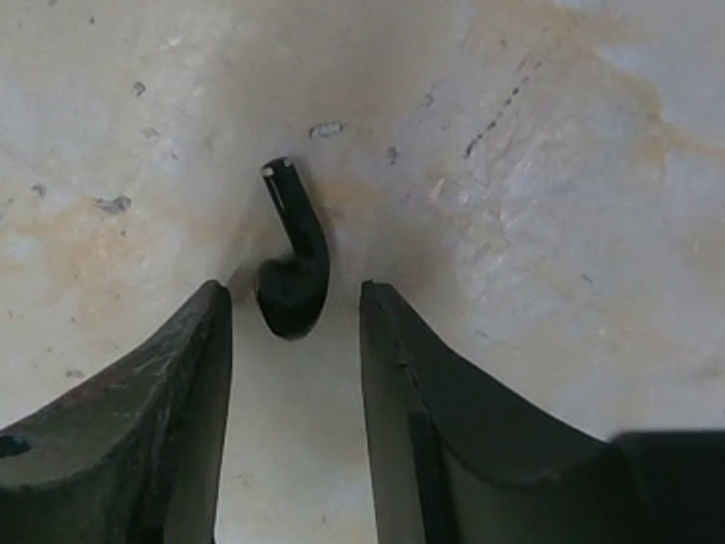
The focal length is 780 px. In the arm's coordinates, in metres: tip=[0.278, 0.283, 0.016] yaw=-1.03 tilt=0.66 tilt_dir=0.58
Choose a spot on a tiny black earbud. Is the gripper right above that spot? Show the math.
Tiny black earbud: at (290, 290)
Where the gripper would land: (300, 293)
Gap right in the picture ≈ -0.001 m
Gap up in the picture ≈ 0.001 m
Picture right, in the arm's axes = (cos(yaw), sin(yaw)) = (cos(-1.03), sin(-1.03)) = (0.515, -0.857)
Picture up, in the arm's axes = (-sin(yaw), cos(yaw)) = (0.857, 0.515)
Move = gap right * picture right + gap up * picture up = -0.001 * (0.515, -0.857) + 0.001 * (0.857, 0.515) = (0.000, 0.001) m
Target = tip + move = (0.278, 0.283) + (0.000, 0.001) = (0.278, 0.284) m
Distance to move = sqrt(0.000^2 + 0.001^2) = 0.001 m
Lined up (within 0.02 m)? 0.001 < 0.02, so yes
